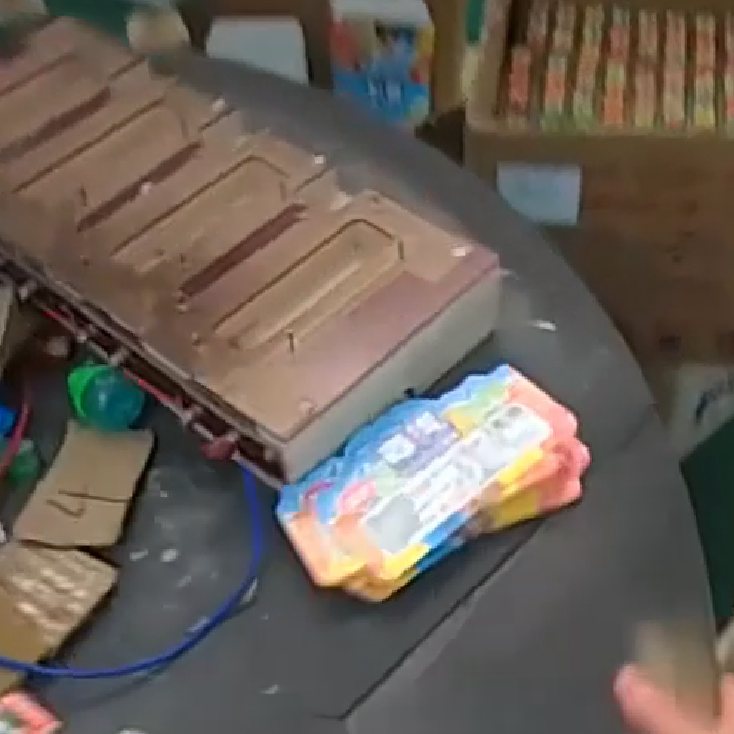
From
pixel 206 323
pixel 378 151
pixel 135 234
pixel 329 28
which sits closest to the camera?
pixel 206 323

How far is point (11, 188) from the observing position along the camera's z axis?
70.1cm

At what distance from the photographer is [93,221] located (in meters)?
0.652

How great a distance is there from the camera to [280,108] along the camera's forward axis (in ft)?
2.450

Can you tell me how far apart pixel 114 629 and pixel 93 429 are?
0.427 feet

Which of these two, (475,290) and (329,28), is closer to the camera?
(475,290)

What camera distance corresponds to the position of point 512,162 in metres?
1.019

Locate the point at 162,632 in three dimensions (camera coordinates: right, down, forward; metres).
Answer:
(-0.104, 0.136, 0.510)

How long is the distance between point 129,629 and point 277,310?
0.206 metres

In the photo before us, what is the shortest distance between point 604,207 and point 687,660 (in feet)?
2.113

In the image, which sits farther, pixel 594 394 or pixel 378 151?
pixel 378 151

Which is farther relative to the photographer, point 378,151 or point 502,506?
point 378,151

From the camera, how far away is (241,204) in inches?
25.94

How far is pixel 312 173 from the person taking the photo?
67.2 centimetres

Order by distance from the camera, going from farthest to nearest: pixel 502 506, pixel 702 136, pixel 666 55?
pixel 666 55, pixel 702 136, pixel 502 506

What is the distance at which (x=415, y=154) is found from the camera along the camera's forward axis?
755 millimetres

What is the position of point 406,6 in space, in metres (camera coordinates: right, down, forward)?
(0.074, -0.634, 1.877)

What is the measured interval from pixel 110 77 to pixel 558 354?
0.386 metres

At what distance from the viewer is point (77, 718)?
0.489 m

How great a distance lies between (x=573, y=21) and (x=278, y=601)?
1229mm

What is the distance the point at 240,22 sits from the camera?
78.58 inches

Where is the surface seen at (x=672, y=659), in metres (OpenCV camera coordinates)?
(0.155, 0.148, 0.489)

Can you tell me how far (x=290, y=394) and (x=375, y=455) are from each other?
57mm
